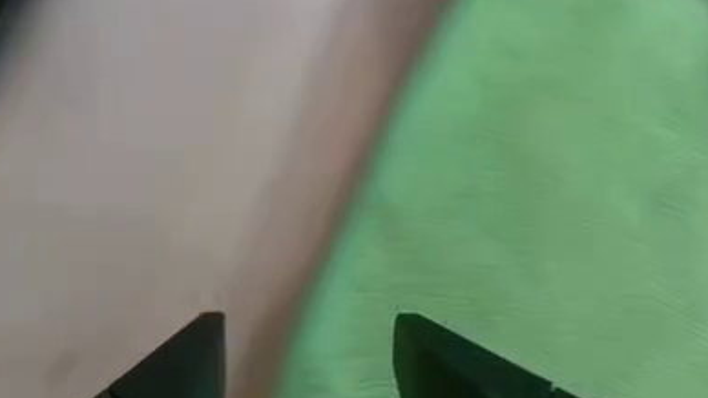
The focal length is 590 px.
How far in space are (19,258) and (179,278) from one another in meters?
0.035

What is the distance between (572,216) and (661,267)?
0.091 ft

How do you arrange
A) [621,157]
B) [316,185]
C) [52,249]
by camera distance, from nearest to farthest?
1. [52,249]
2. [316,185]
3. [621,157]

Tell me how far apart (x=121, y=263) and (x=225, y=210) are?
0.086 feet

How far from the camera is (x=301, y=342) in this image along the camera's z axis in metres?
0.134

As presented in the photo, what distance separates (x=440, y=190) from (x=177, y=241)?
6.5cm

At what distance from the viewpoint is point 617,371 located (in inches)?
6.09

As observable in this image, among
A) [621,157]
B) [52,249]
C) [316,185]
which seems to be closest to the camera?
[52,249]

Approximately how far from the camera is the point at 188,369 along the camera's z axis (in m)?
0.076

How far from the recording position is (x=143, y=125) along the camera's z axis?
0.437ft

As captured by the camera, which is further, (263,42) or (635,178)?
(635,178)

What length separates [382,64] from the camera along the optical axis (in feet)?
0.502

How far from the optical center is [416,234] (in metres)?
0.147

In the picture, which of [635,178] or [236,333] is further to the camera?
[635,178]

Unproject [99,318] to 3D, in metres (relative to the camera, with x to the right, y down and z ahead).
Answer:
(-0.056, 0.026, 0.122)

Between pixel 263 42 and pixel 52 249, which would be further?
pixel 263 42

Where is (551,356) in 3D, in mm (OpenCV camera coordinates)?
(48, 39, 150)

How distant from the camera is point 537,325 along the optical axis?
0.495 ft

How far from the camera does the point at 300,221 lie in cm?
13.9

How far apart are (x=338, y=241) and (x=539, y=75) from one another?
71mm

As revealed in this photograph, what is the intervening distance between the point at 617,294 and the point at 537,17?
75 millimetres

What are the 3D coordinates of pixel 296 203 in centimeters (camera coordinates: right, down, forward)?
(-1.4, 0.1, 14.0)

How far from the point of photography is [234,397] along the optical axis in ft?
0.417
